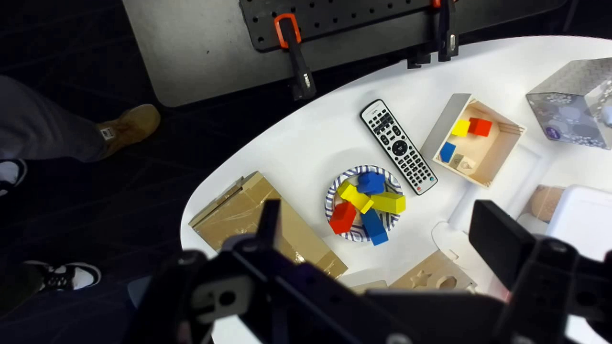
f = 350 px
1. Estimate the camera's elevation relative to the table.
64.6cm
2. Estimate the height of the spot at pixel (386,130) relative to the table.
2.1cm
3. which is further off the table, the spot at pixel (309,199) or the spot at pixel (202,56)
the spot at pixel (202,56)
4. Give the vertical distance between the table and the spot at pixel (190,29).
13.9cm
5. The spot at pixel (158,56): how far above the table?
13.8cm
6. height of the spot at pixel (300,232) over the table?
6.0cm
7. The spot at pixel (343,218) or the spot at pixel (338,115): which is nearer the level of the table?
the spot at pixel (338,115)
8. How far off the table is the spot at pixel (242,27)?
14.1cm
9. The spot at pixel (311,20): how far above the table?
15.3cm
